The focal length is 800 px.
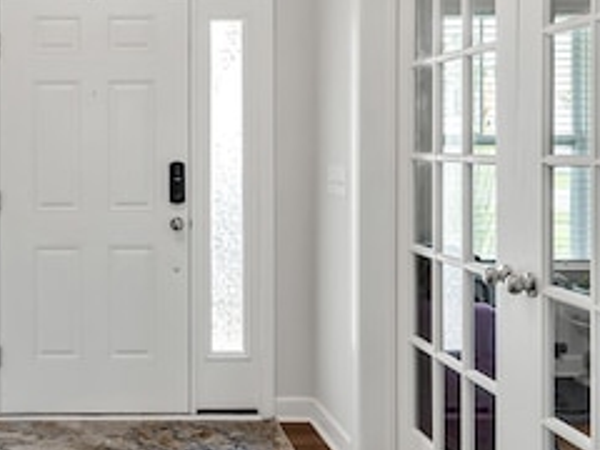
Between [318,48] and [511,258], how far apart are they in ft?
5.75

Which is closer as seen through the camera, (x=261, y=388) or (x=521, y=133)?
(x=521, y=133)

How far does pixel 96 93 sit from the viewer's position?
3.63 m

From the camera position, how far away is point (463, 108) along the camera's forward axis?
8.61 ft

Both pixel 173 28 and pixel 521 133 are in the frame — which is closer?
pixel 521 133

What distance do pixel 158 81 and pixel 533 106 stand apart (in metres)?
1.98

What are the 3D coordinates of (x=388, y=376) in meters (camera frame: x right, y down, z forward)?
(0.31, 0.57, 3.23)

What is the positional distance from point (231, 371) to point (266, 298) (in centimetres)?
38

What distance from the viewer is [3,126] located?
3547mm

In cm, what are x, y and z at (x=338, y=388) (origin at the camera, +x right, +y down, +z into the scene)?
(14, 68, 354)

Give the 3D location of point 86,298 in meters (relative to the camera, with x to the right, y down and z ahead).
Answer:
(-1.02, 0.35, 3.71)

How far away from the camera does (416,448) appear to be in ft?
10.2

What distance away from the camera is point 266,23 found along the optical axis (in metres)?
3.76

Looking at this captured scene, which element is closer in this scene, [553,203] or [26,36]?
[553,203]

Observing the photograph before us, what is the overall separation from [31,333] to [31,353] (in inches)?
3.7

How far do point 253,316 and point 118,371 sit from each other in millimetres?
691

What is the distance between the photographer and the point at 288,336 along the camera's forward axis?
3.91m

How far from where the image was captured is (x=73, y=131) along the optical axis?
3.62 metres

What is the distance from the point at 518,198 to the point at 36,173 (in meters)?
2.24

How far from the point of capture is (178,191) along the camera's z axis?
3727mm

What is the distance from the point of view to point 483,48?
8.13 ft
